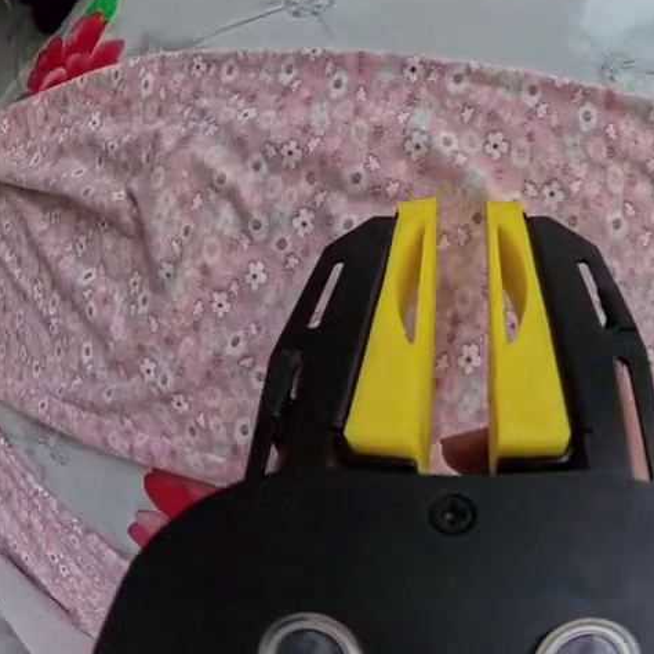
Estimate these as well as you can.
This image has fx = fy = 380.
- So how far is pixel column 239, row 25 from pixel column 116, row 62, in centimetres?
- roughly 11.1 cm
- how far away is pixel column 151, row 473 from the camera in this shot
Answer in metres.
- roughly 0.257 m
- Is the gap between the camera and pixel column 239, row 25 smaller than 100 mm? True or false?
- false
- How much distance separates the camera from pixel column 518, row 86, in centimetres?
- roughly 14.6 cm
